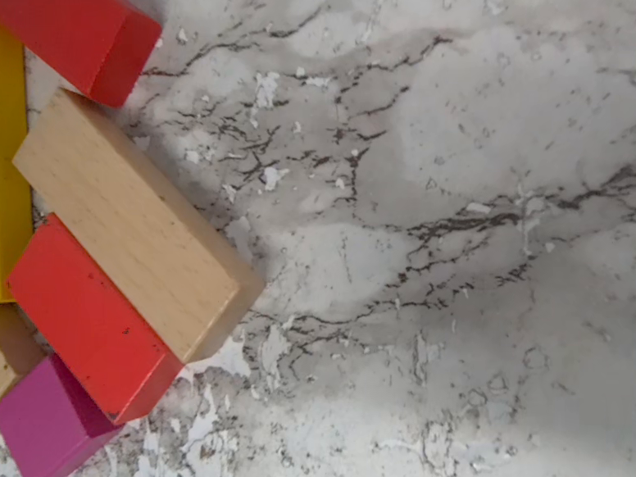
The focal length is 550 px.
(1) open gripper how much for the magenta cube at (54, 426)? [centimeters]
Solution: 3.2cm
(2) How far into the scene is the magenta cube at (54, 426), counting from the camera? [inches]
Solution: 6.8in
